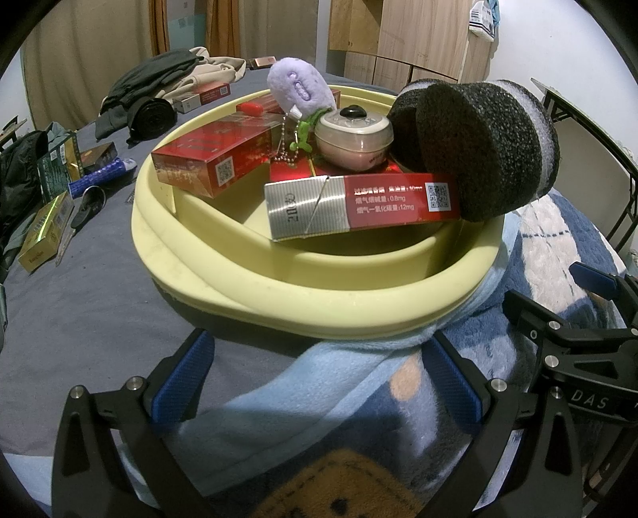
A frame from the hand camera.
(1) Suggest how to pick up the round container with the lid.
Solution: Grip its sides gently, keeping it upright.
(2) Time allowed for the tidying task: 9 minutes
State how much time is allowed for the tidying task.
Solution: The tidying task is allowed 9 minutes.
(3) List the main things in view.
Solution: Yellow basin, red boxes, round container, dark fuzzy item, purple fuzzy item, patterned blanket, clothes, black grippers
(4) The pink round case at pixel (353, 138) is it farther from camera than the spot at pixel (452, 367)? Answer in JSON.
Solution: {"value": true}
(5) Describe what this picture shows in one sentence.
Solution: A yellow plastic basin holding red boxes, a round pinkish container and a dark fuzzy roll-shaped item sits on a bed, with black gripper jaws in the foreground.
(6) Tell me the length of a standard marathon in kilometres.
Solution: About 42.2 kilometres
(7) What's the as-the-crow-flies distance from the pink round case at pixel (353, 138) to the yellow plastic basin at pixel (319, 303)? Report lengths in cm. Answer in JSON.
Solution: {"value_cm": 7.4}
(8) how far away is the silver-and-red carton at pixel (359, 207) from the camera in this shot
Report lengths in cm. Answer in JSON.
Solution: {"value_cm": 8.6}
(9) Camera distance of the yellow plastic basin at pixel (319, 303)? Report lengths in cm. Answer in JSON.
Solution: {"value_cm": 7.2}
